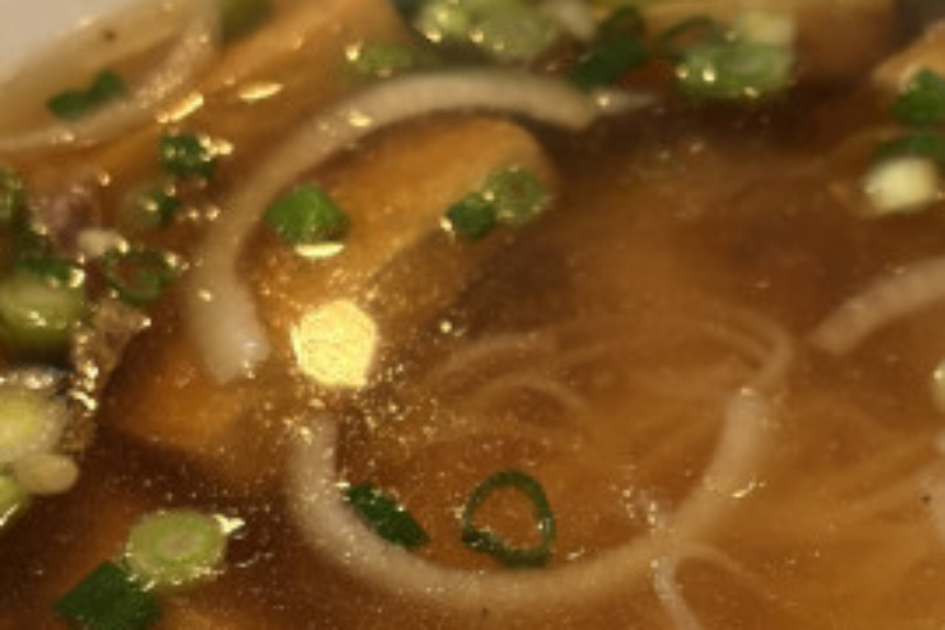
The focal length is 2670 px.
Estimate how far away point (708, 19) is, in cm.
34.5
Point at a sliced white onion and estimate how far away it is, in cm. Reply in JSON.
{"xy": [502, 582], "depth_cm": 28.8}
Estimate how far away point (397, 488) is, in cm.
29.7
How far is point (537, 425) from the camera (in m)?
0.30
